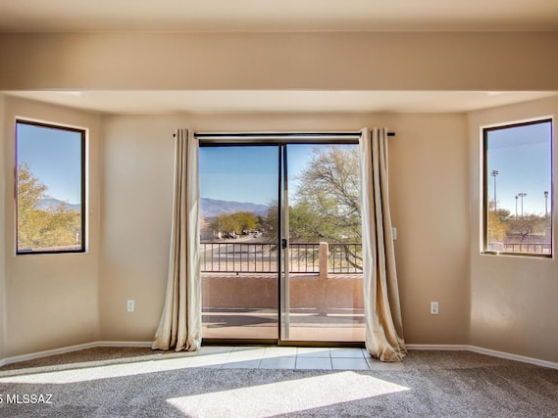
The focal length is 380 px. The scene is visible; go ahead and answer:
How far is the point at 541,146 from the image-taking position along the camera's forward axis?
10.7 feet

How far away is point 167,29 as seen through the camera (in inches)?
118

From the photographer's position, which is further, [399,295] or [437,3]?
[399,295]

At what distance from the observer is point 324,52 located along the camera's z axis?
3024 mm

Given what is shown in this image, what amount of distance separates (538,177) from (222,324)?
3.16 m

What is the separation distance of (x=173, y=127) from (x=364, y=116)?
1865 millimetres

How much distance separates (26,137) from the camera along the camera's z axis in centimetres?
341

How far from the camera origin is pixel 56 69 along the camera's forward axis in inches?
120

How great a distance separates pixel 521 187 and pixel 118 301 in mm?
3887

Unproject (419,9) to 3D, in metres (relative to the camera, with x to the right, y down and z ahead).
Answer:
(0.99, -1.41, 2.69)

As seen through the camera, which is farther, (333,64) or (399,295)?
(399,295)

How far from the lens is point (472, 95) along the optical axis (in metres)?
3.11

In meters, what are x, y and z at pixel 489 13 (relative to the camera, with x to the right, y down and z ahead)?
(1.51, -1.40, 2.73)

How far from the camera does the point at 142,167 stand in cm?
376

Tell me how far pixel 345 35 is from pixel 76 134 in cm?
264

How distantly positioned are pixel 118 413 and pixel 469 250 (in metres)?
3.18

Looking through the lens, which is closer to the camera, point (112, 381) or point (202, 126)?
point (112, 381)

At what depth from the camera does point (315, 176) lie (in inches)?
147

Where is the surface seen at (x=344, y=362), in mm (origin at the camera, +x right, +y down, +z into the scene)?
(566, 1326, 3291)

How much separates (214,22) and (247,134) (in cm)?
108

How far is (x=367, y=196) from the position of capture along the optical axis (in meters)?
3.50
